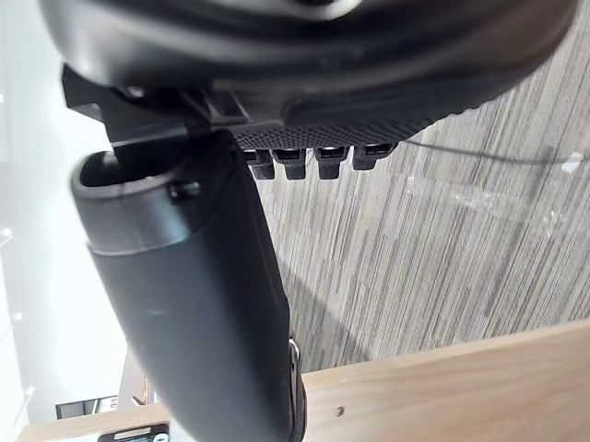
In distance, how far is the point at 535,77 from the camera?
663mm

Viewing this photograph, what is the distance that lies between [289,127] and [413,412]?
0.980ft

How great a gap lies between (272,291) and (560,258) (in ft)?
2.667

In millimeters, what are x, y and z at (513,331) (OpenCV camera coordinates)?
(536, 270, 704)

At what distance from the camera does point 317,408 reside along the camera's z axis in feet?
0.728

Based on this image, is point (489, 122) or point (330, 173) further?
point (489, 122)

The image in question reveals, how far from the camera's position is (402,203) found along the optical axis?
100.8 cm

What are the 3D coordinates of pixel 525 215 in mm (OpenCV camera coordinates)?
(551, -21, 683)

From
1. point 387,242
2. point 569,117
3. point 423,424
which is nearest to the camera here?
point 423,424

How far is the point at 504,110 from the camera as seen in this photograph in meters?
0.723

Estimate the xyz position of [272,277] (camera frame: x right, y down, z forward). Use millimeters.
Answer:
(-7, 13, 67)

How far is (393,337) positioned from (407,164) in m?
0.640

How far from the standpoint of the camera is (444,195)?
2.849 feet

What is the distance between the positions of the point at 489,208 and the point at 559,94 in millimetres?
296

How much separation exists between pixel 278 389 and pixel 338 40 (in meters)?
0.075

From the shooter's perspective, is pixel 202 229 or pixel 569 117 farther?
pixel 569 117

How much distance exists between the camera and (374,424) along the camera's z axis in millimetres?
238

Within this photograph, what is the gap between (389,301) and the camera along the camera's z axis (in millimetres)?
1058

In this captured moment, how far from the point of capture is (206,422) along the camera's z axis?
6.2cm

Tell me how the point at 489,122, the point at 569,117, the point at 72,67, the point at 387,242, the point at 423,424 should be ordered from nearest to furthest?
the point at 72,67 < the point at 423,424 < the point at 569,117 < the point at 489,122 < the point at 387,242

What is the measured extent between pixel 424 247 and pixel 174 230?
983 mm

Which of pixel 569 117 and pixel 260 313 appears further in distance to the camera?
pixel 569 117

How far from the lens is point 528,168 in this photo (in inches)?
26.80
